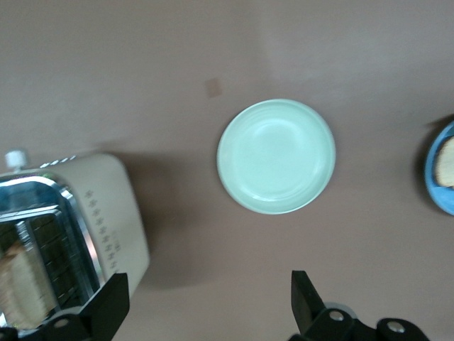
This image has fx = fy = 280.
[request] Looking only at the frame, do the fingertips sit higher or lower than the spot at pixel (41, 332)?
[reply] higher
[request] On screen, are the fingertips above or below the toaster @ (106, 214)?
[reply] below
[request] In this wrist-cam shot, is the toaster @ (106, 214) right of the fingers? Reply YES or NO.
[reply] NO
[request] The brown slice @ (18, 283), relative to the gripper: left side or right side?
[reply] left
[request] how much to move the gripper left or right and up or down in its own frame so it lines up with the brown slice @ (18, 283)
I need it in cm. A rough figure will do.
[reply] left: 24 cm; down: 8 cm
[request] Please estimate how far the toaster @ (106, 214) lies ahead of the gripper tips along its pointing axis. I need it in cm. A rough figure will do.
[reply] 23 cm
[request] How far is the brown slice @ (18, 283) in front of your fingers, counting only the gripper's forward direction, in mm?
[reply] 152 mm
